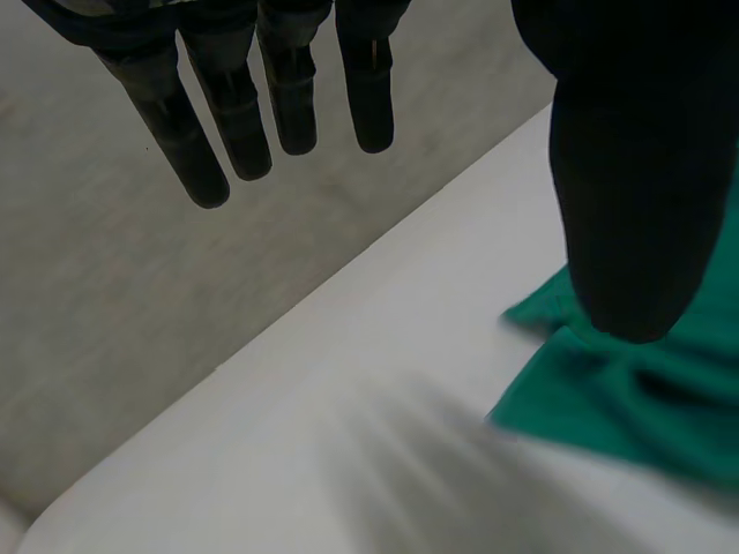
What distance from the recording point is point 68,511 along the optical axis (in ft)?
1.73

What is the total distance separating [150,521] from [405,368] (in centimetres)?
26.1

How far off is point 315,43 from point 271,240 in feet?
0.96

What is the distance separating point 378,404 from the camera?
0.34m

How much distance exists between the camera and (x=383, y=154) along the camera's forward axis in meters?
0.71

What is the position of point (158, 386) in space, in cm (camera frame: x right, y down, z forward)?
(-29.5, 14.7, 62.8)

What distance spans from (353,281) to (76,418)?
16.09 inches

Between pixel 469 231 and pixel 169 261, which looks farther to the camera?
pixel 169 261

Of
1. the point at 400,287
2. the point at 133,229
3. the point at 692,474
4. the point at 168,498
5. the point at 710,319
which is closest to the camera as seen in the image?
the point at 692,474

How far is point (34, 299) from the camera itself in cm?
55.9

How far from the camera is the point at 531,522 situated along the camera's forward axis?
0.648 ft

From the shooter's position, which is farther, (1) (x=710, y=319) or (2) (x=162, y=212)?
(2) (x=162, y=212)

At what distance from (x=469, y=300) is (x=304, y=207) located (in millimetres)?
366

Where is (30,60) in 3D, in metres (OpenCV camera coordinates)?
(-0.400, -0.260, 0.530)

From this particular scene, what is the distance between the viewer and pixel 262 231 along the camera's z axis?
0.66m

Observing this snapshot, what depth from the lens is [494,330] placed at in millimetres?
325

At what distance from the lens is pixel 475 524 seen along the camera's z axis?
211 millimetres

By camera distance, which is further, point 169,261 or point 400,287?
point 169,261

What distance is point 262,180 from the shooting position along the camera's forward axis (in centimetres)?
64.7

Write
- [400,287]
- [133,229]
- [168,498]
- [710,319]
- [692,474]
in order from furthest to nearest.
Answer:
[133,229] → [400,287] → [168,498] → [710,319] → [692,474]

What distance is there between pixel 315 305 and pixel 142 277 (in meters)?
0.23

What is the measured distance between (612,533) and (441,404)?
12.9 centimetres

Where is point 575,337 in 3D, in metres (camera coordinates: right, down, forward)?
(0.124, 0.034, 0.273)
